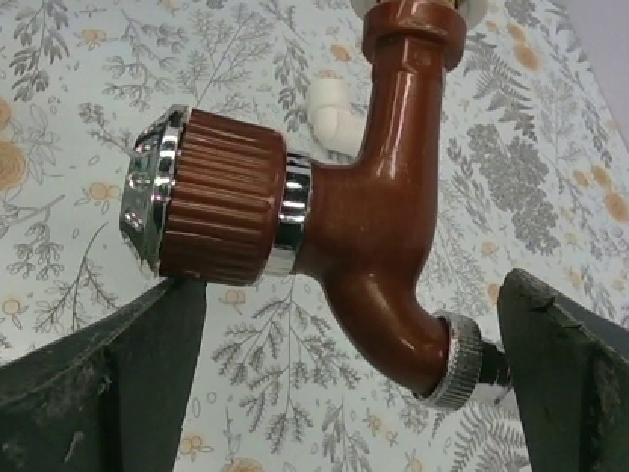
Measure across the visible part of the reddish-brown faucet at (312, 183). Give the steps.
Real size ≈ 7.0 cm
Edge pixels: (131, 175), (438, 190)
Size in pixels = √((438 − 131)² + (190 − 175)²) = 307 px
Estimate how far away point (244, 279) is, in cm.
13.1
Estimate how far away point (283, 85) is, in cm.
52.3
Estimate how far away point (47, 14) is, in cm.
44.5
